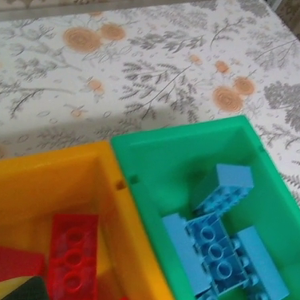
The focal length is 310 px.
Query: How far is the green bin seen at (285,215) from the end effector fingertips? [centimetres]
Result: 16.4
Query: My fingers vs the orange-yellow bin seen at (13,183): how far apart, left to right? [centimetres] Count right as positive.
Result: -11.2
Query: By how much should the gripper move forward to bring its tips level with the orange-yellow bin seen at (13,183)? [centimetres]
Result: 9.9
